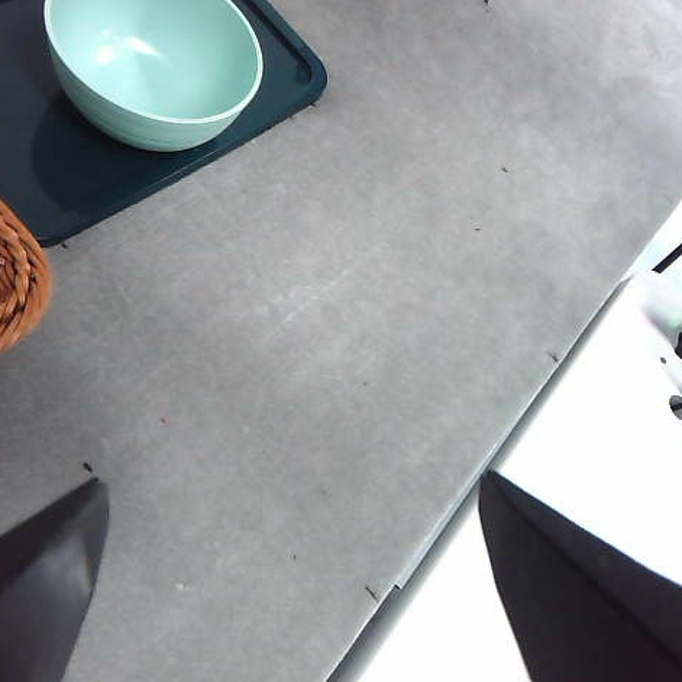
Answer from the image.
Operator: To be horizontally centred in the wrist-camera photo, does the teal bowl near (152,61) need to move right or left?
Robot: right
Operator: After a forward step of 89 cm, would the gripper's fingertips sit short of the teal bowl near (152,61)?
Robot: No.
